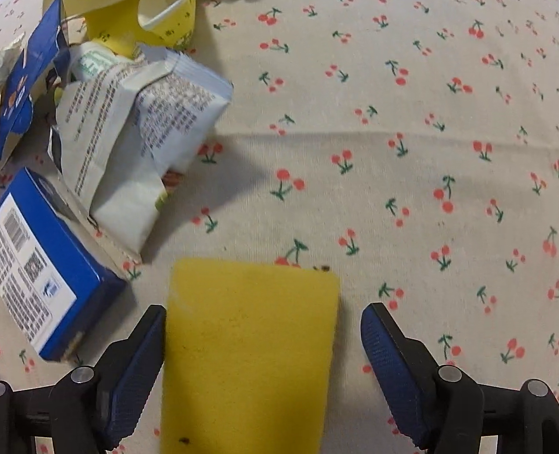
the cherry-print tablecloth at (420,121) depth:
14.5 centimeters
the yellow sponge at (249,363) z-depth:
9.7 centimeters
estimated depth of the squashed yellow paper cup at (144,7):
11.5 centimeters
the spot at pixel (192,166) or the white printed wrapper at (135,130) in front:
the white printed wrapper at (135,130)
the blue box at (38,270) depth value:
11.0 centimeters
